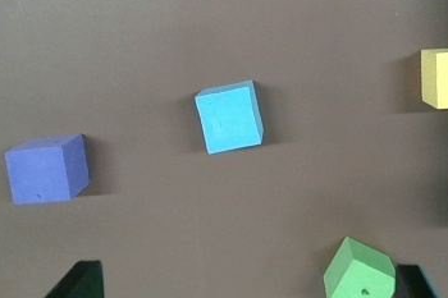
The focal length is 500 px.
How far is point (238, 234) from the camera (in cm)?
60.0
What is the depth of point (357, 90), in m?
0.577
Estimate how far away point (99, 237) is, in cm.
59.8
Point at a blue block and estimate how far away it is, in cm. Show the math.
Pixel: (227, 109)
Edges: (223, 86), (236, 148)
Size in pixels = sqrt((236 - 223)^2 + (148 - 86)^2) = 63 px
Physical size: about 6.6 cm
Depth = focal length * physical size / size in pixels = 500 * 6.6 / 63 = 52.4 cm
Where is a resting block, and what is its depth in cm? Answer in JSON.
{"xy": [361, 275], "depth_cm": 54.5}
